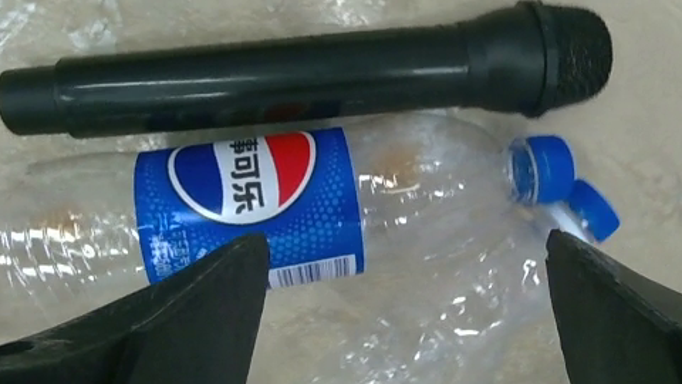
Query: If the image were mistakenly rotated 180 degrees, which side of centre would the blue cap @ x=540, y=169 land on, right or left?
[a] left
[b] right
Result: a
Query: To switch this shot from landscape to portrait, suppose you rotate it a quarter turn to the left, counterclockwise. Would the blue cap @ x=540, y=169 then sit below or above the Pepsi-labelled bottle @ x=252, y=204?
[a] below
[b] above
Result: b
